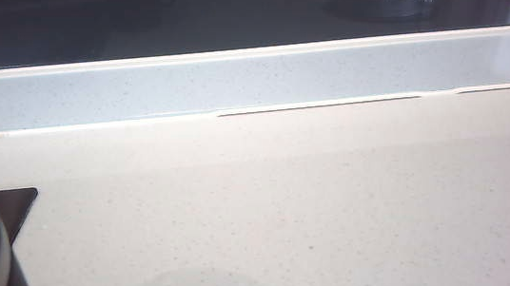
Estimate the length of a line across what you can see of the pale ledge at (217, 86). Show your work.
Physical size ≈ 5.2 cm
Edges: (215, 53), (220, 110)
Size in pixels = sqrt((220 - 215)^2 + (110 - 53)^2) = 57 px
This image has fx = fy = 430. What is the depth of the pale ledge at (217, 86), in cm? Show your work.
Distance = focal length * physical size / size in pixels = 430 * 5.2 / 57 = 39.2 cm
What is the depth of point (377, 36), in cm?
40.8
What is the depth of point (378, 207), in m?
0.269
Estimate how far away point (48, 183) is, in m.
0.317
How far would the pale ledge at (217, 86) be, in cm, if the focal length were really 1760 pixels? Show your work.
Distance = focal length * physical size / size in pixels = 1760 * 5.2 / 57 = 160.6 cm
